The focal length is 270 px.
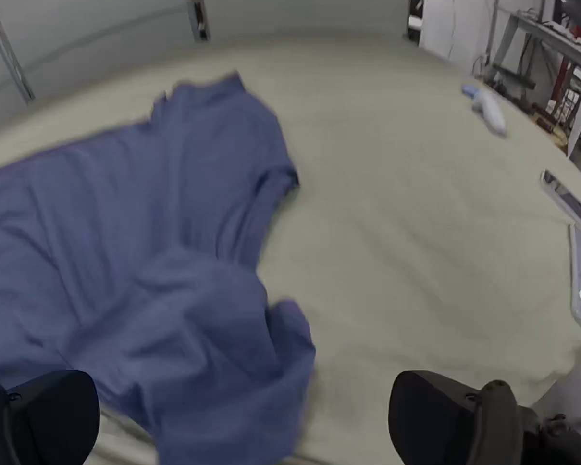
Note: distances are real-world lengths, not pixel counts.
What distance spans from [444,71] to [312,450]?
0.892 metres

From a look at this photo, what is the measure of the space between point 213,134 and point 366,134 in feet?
0.720

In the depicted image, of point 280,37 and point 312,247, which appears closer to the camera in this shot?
point 312,247

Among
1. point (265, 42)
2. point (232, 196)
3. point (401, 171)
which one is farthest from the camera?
point (265, 42)

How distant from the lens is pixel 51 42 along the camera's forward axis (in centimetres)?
76.4

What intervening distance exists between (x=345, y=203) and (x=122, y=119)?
0.429 m

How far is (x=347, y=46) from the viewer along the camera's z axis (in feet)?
2.266

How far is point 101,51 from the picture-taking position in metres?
0.939

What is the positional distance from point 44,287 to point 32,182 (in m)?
0.252

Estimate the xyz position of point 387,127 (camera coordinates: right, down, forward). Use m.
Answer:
(0.154, -0.162, 0.393)

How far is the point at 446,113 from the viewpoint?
0.452 metres

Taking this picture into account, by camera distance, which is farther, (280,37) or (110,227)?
(280,37)

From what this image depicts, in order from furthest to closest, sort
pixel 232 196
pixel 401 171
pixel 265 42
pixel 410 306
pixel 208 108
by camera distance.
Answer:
1. pixel 265 42
2. pixel 208 108
3. pixel 401 171
4. pixel 232 196
5. pixel 410 306

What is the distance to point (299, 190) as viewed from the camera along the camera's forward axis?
0.300m

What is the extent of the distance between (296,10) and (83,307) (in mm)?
1546

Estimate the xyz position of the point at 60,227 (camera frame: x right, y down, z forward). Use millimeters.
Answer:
(-288, -11, 261)

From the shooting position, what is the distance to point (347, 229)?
270 mm

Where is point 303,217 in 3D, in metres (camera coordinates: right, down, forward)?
(0.014, -0.015, 0.277)

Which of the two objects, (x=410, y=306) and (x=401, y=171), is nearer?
(x=410, y=306)

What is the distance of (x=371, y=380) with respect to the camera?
18.4cm

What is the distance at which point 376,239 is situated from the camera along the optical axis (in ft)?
0.867

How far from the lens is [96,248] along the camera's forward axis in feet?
0.802
